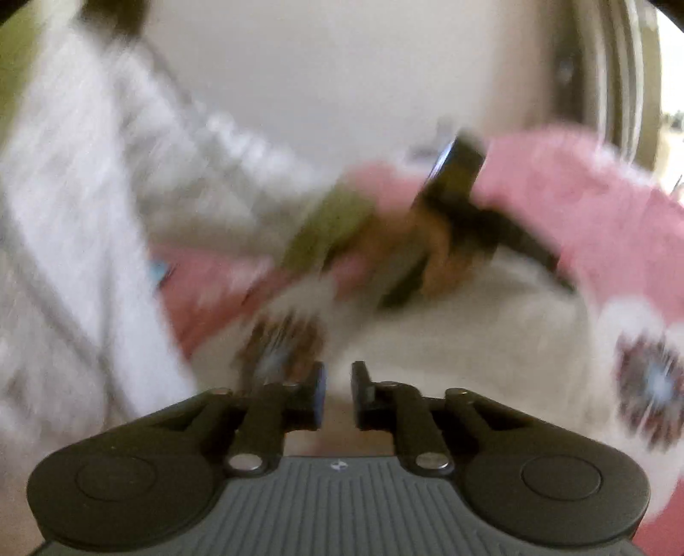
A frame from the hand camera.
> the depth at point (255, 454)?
roughly 5.6 cm
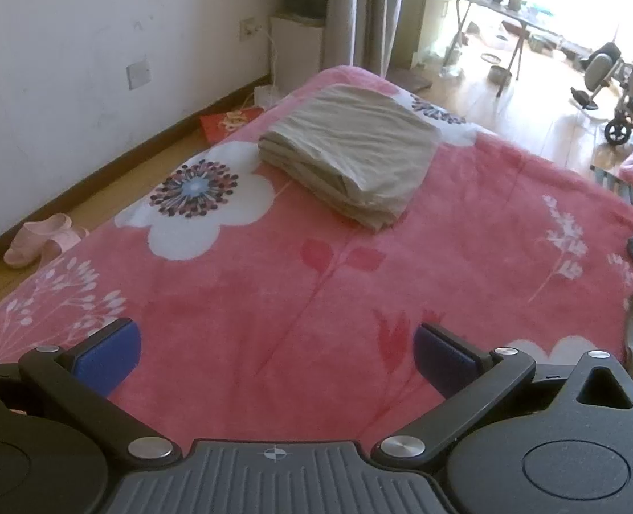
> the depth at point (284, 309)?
roughly 47.1 cm
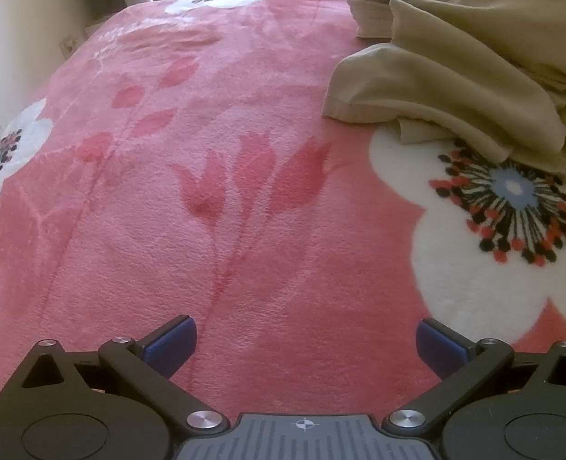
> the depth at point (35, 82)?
roughly 97.7 cm
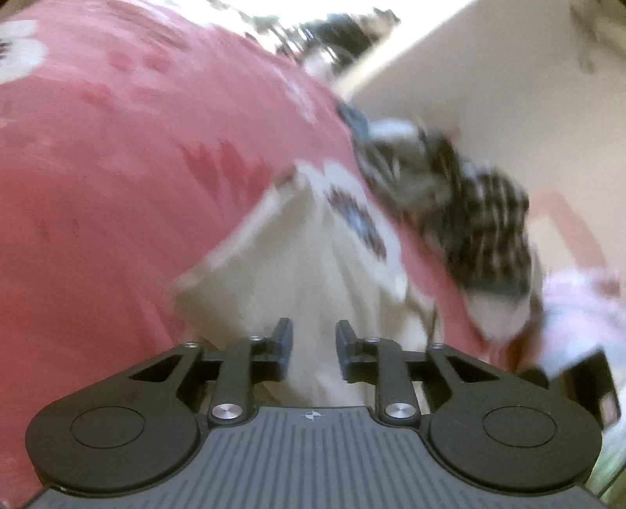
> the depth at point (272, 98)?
roughly 45.2 cm
